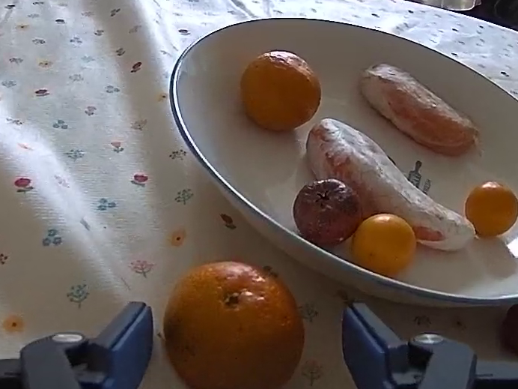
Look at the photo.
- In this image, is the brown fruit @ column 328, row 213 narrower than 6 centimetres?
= Yep
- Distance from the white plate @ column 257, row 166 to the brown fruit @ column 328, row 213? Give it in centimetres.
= 5.2
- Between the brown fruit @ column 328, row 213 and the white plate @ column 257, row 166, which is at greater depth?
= white plate
